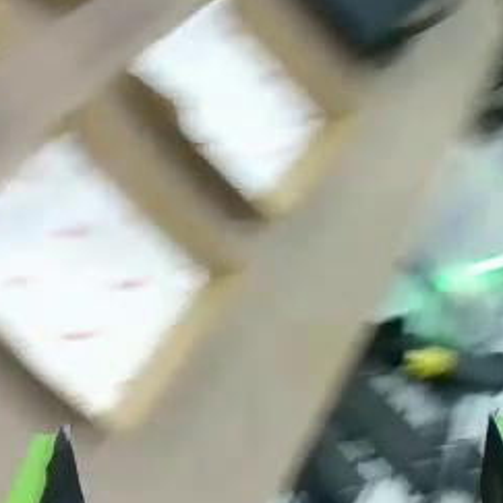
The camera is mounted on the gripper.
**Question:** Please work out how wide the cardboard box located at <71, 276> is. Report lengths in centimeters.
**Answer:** 14.6 centimeters.

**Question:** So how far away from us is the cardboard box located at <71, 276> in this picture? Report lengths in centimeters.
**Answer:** 41.7 centimeters.

